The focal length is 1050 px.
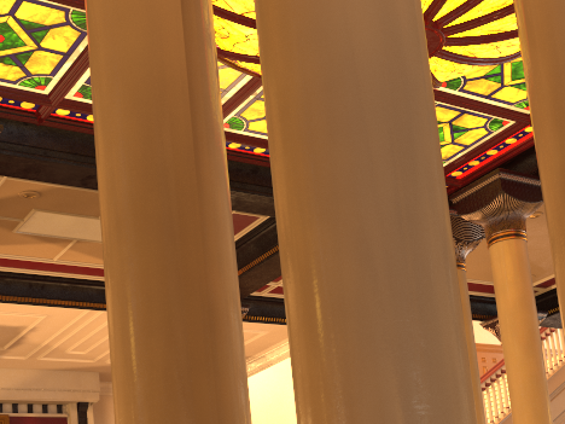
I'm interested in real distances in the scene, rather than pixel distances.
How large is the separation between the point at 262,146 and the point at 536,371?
10.1ft

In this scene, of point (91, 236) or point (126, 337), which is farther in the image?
point (91, 236)

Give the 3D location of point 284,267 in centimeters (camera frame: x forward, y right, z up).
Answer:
(210, 0, -11)

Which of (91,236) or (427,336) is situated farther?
(91,236)

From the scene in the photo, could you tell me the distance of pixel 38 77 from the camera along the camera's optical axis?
794 cm

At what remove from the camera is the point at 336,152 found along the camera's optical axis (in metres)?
2.05

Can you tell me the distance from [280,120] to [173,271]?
679 mm

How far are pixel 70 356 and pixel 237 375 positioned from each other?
1303 cm

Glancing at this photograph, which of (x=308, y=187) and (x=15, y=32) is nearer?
(x=308, y=187)

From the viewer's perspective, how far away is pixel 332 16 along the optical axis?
215 centimetres

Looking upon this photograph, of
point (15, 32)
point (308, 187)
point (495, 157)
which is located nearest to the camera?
point (308, 187)

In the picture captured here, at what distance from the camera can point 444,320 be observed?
196 centimetres

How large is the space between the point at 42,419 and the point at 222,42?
10125 mm

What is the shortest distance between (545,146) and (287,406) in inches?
644

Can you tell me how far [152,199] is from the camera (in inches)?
109

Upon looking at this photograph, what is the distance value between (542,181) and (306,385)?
41.0 inches

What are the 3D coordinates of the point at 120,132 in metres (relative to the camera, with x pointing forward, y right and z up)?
(2.86, -0.42, 0.20)

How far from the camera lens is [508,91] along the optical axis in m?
8.79

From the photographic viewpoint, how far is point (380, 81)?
210cm

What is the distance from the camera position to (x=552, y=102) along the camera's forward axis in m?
2.68

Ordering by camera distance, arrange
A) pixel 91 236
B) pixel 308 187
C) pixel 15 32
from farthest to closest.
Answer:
pixel 91 236 > pixel 15 32 > pixel 308 187

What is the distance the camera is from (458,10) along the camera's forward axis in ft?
21.5

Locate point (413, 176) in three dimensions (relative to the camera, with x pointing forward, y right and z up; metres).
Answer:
(2.04, 0.25, 0.06)
